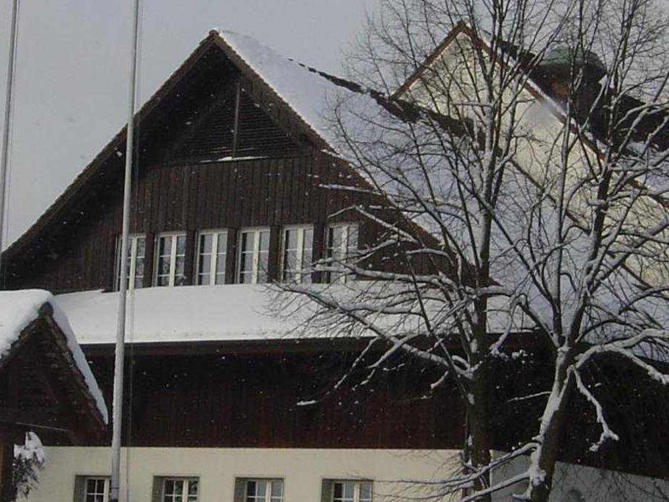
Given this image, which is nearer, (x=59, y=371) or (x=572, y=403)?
(x=59, y=371)

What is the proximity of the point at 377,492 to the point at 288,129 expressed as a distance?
24.7 ft

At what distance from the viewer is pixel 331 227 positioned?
105 ft

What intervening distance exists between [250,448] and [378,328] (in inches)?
224

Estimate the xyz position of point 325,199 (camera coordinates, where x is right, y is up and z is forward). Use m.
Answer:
(-0.18, 1.01, 32.20)

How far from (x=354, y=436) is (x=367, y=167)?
219 inches

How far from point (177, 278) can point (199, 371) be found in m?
2.36

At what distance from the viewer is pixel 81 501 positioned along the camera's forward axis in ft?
112

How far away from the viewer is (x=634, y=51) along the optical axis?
1100 inches

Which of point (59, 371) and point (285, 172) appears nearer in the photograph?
point (59, 371)

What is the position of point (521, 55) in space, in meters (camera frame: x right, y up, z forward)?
(3.20, 3.36, 28.02)

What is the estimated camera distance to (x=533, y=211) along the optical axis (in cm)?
2717

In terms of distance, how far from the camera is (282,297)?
29790 mm

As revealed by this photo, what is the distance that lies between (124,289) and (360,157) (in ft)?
15.3

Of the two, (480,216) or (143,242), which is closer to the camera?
(480,216)

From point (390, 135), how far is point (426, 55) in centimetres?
301

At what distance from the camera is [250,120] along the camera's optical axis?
3378 cm

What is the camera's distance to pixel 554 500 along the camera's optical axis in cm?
3127

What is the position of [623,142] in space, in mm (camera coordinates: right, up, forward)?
(4863, 1830, 27592)

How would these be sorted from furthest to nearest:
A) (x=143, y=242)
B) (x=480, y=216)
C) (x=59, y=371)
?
(x=143, y=242) > (x=480, y=216) > (x=59, y=371)

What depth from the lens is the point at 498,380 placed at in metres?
30.1

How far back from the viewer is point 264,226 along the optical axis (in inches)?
1303

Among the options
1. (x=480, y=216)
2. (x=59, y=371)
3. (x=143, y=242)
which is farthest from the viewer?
(x=143, y=242)
